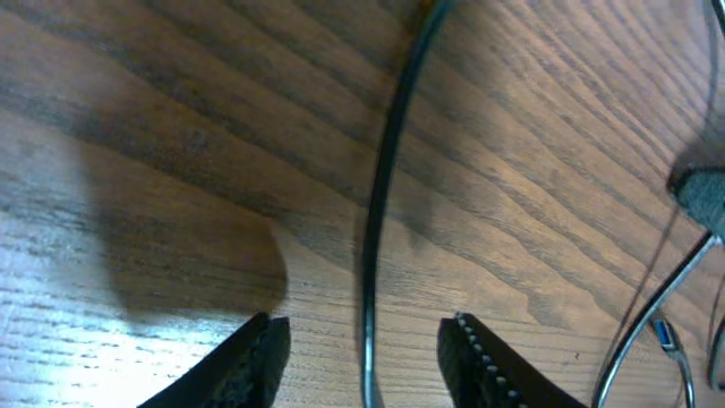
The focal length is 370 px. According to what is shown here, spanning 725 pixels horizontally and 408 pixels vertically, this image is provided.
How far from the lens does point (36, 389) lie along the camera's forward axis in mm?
85

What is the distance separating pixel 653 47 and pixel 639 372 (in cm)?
18.4

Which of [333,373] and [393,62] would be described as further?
[333,373]

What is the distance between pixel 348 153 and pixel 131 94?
2.01 inches

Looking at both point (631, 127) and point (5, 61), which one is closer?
point (5, 61)

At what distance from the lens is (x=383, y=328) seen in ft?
0.403

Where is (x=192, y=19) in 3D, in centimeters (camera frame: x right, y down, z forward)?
(-3.7, -3.9, 7.7)

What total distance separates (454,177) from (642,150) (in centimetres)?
9.8

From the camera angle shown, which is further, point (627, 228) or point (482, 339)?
point (627, 228)

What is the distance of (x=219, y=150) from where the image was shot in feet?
0.284

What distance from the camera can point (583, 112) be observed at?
0.439ft

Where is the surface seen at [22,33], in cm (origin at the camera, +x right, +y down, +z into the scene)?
(-6.3, -3.1, 6.7)

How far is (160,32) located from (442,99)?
7.3 cm

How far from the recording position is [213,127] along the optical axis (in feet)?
0.277

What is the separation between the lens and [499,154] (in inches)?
4.82

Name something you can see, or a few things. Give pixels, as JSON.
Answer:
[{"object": "black cable", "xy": [380, 215]}]

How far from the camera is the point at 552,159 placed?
0.134 m

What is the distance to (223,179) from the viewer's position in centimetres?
8.9
